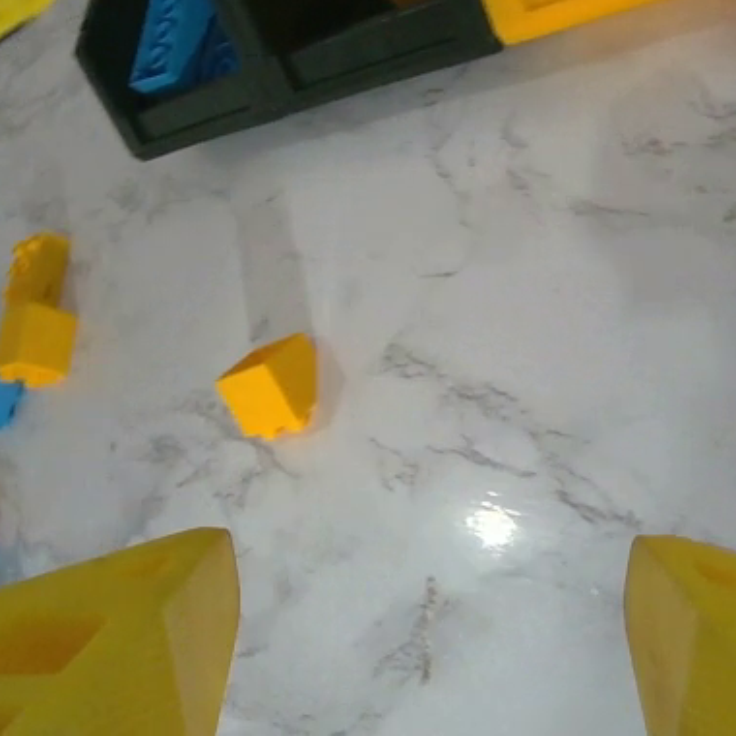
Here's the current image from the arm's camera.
### Is the yellow lego seen at (266,388) or the yellow cube seen at (33,347) nearer my end effector?
The answer is the yellow lego.

### Teleop check — nudging the hand 0.7 meters forward, would it still be short of the blue brick seen at (177,20)? Return a boolean.
False

### The blue brick seen at (177,20) is the target. How far do I shift sideways and vertically to align in m?
That's 0.144 meters to the left and 0.026 meters up.

